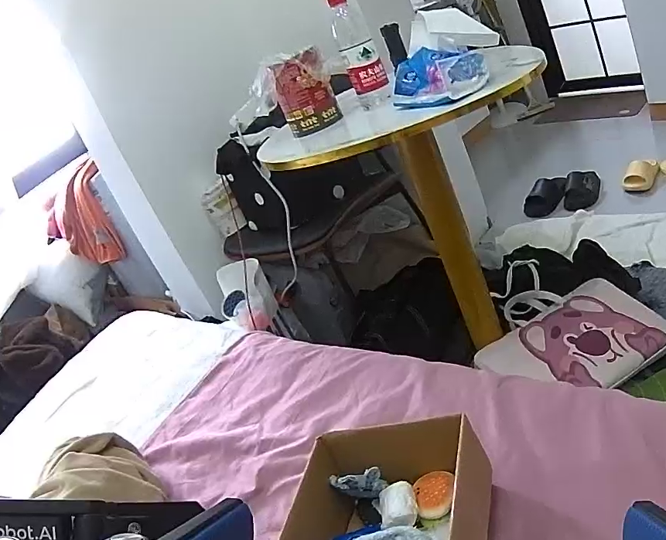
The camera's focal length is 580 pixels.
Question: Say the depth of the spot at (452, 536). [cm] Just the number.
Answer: 36.4

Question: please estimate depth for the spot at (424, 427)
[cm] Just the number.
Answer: 49.0

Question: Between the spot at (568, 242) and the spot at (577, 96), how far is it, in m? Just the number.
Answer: 1.660

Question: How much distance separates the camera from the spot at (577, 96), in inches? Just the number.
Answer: 112.5

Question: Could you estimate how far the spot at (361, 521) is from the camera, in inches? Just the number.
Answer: 20.2

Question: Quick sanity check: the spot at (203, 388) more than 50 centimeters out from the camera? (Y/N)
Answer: Y

